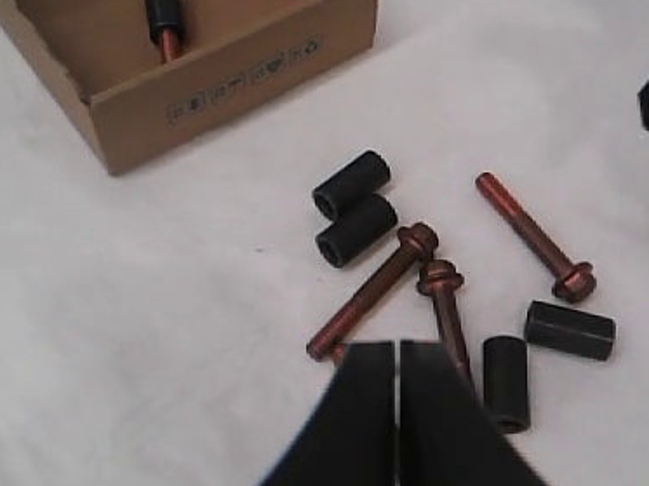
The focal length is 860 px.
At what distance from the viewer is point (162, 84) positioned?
368 mm

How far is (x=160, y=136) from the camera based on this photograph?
0.393 meters

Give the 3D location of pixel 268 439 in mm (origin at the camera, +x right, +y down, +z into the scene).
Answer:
(-21, 74, 337)

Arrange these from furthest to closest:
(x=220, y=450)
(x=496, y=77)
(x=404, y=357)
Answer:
(x=496, y=77) > (x=220, y=450) > (x=404, y=357)

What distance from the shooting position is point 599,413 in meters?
0.343

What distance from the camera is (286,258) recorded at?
1.240ft

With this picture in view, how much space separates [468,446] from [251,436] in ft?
0.848

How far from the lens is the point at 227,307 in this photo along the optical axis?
36.5 centimetres

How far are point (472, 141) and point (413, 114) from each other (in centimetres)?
3.3

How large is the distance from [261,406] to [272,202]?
3.75 inches

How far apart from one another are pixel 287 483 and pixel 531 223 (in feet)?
1.021

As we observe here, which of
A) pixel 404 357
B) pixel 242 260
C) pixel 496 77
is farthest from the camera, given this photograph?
pixel 496 77

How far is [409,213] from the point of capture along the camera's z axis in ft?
1.285

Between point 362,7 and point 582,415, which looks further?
point 362,7

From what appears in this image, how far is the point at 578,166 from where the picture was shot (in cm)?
40.7

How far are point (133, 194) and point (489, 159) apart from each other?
16.7 cm

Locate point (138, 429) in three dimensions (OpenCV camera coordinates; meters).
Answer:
(-0.070, 0.070, 0.339)

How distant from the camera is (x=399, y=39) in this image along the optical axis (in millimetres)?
450

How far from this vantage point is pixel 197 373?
35.0 centimetres

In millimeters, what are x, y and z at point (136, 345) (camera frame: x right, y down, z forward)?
(-75, 41, 356)

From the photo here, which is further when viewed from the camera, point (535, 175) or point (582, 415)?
point (535, 175)

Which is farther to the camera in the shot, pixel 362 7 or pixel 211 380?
pixel 362 7

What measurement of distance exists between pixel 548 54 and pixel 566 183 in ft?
0.278
